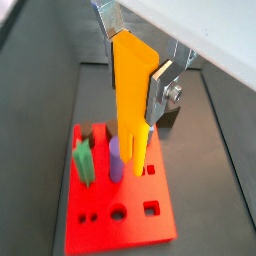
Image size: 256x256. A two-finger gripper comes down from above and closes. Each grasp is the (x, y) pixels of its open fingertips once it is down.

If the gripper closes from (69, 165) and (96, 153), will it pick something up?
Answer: Yes

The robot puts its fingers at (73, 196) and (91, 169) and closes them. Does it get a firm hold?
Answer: No

